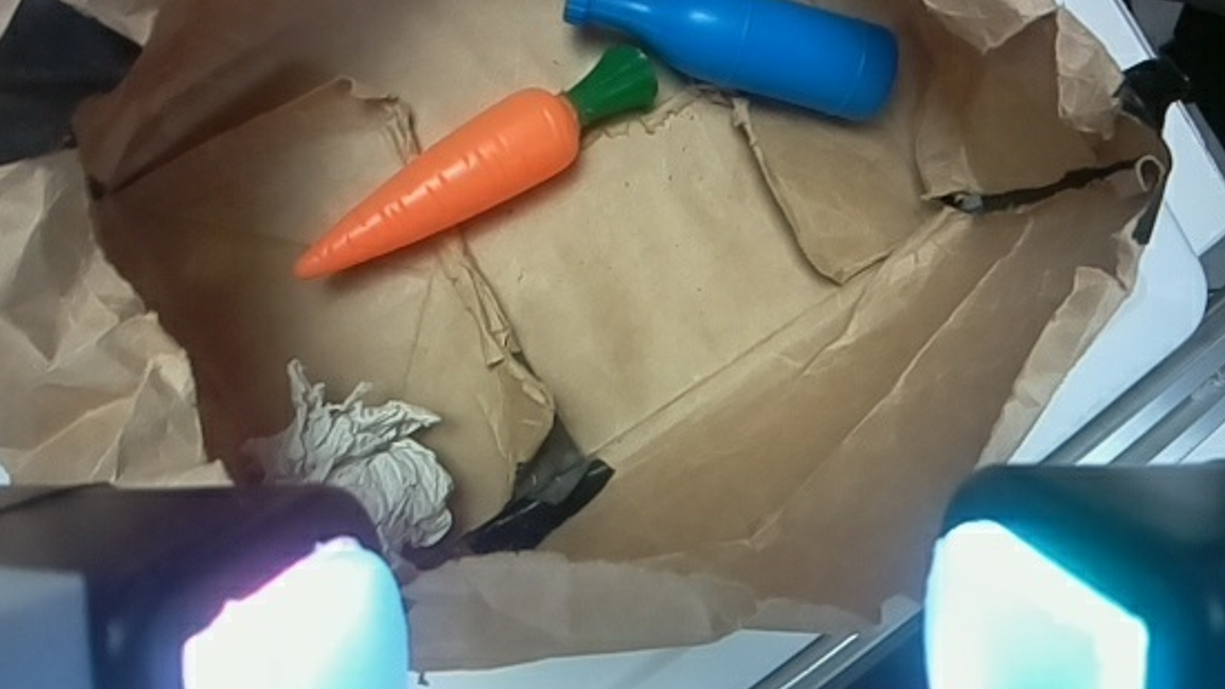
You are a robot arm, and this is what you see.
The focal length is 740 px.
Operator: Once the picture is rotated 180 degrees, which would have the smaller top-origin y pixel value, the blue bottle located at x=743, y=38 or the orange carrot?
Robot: The orange carrot.
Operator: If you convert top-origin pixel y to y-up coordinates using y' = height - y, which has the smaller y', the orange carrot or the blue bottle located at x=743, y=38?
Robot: The orange carrot.
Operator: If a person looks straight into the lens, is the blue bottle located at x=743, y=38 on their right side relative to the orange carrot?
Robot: No.
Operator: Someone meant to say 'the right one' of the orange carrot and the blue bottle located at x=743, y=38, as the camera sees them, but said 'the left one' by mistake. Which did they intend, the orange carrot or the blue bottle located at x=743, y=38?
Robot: The blue bottle.
